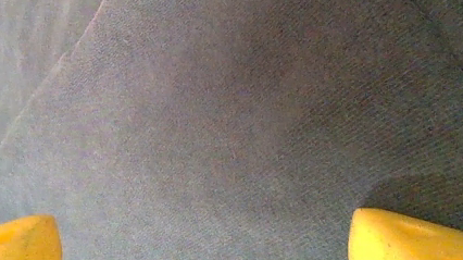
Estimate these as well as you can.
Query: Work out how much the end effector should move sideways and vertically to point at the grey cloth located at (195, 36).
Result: left: 0.002m, then up: 0.023m
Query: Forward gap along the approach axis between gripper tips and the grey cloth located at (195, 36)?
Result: about 0.059m
